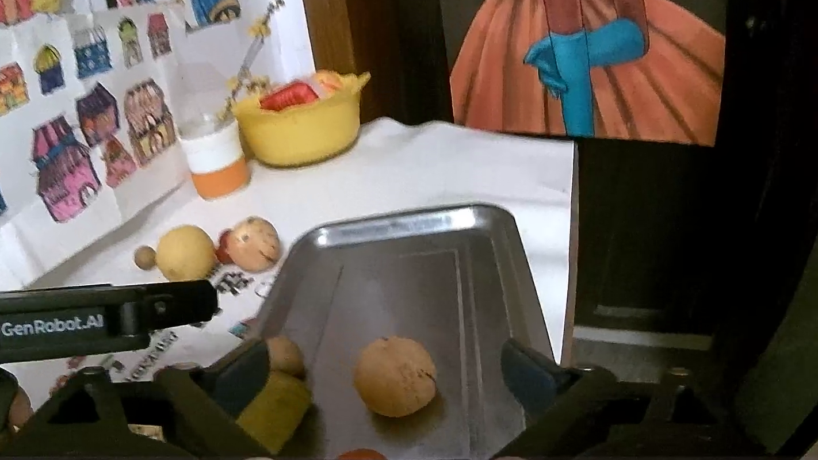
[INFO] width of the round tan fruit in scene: 4.6 centimeters
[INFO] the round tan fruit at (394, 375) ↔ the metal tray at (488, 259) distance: 15.7 centimeters
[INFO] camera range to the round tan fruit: 22.2 centimeters
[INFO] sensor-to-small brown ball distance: 26.8 centimeters
